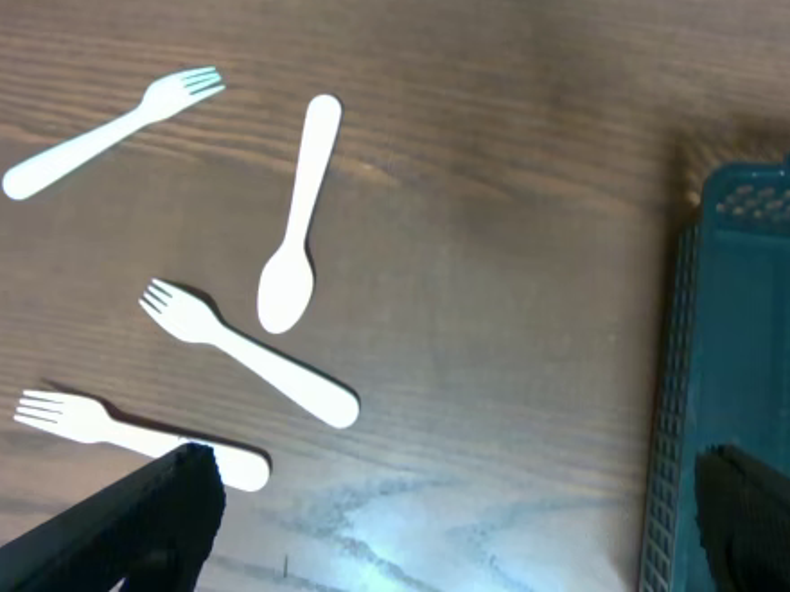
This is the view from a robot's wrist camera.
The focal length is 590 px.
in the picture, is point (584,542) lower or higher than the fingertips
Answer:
In the picture, point (584,542) appears lower than the fingertips.
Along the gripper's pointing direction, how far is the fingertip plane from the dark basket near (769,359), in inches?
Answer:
9 inches.
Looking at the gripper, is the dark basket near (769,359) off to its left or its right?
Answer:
For the dark basket near (769,359), it's right.
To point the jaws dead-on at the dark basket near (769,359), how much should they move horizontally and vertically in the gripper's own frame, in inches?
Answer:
Shift 8 inches to the right and 6 inches down.
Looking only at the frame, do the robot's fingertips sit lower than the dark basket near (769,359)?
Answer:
Yes.
